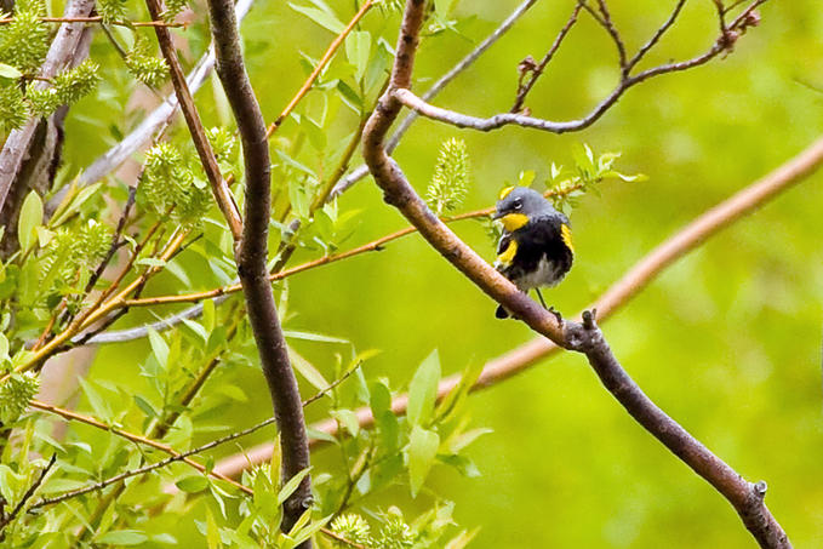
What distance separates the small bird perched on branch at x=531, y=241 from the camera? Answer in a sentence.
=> Looking through the camera, the small bird perched on branch at x=531, y=241 is about 5.1 ft away.
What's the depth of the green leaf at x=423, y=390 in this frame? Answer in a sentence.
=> The distance from the camera to the green leaf at x=423, y=390 is 4.3 ft.
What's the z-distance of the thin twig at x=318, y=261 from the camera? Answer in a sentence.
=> Relative to the camera, the thin twig at x=318, y=261 sits at a depth of 4.1 ft.
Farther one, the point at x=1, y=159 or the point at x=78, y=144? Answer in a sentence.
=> Comparing the point at x=1, y=159 with the point at x=78, y=144, the object at greater depth is the point at x=78, y=144.
